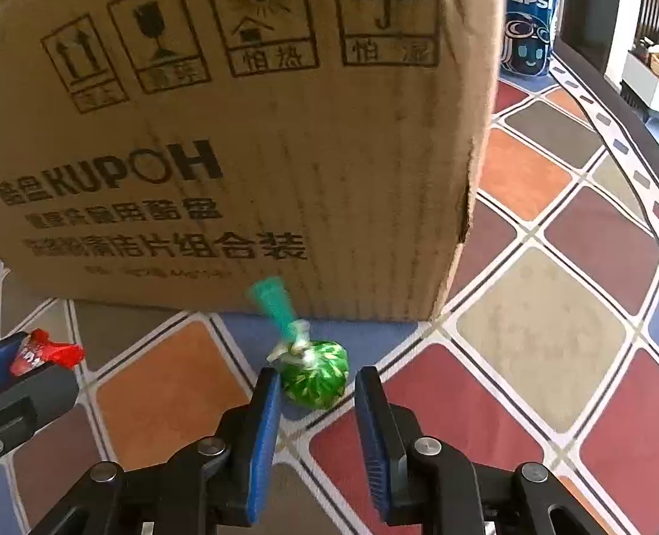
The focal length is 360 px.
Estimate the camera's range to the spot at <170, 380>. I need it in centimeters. Around 14.1 cm.
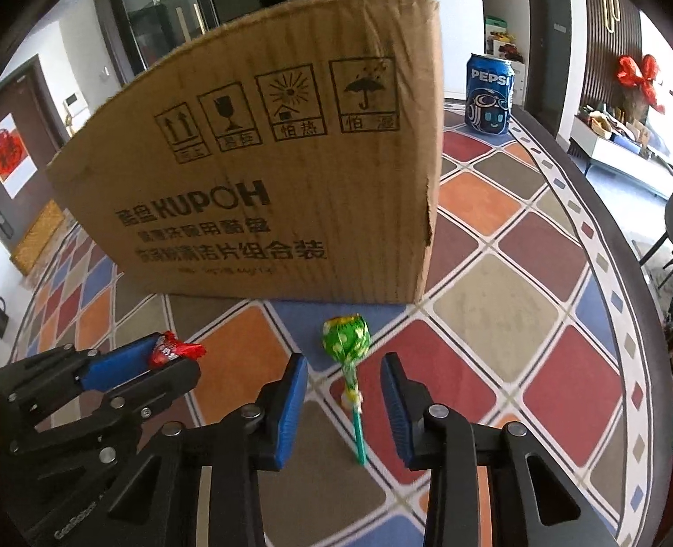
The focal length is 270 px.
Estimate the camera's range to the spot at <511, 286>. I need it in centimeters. Around 14.9 cm.
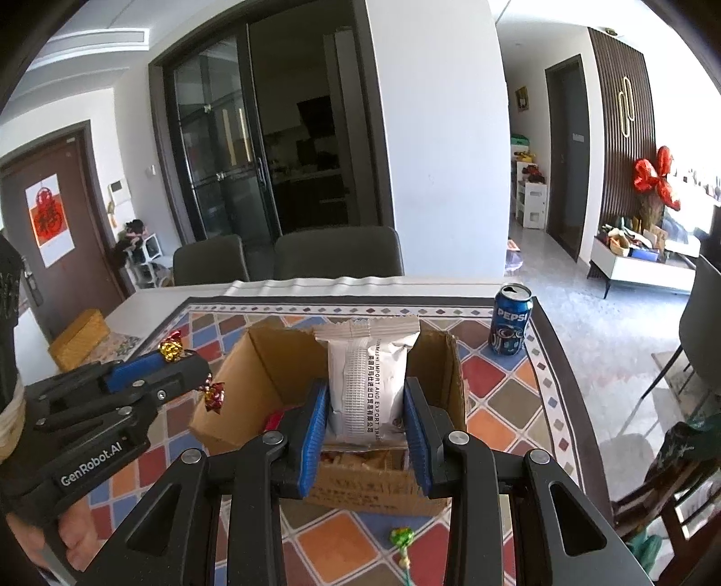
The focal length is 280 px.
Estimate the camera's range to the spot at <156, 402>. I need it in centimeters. Around 9.2 cm.
